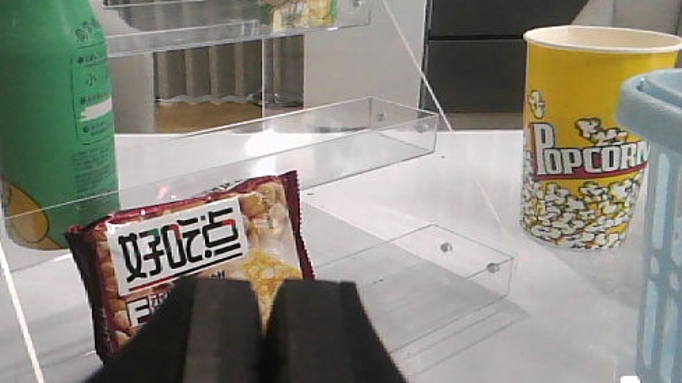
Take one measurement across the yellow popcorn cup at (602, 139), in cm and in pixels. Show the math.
True span: about 19.4 cm
Opposite edges: (601, 248), (604, 27)
Span in the image = sqrt((604 - 601)^2 + (248 - 27)^2) = 221 px
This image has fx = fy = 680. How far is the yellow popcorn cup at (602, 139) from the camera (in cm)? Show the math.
Depth = focal length * true span / span in the image = 680 * 19.4 / 221 = 59.7 cm
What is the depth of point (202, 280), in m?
0.111
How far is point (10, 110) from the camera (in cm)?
35.5
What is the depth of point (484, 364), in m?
0.444
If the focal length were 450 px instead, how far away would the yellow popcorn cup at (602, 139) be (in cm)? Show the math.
Depth = focal length * true span / span in the image = 450 * 19.4 / 221 = 39.5 cm
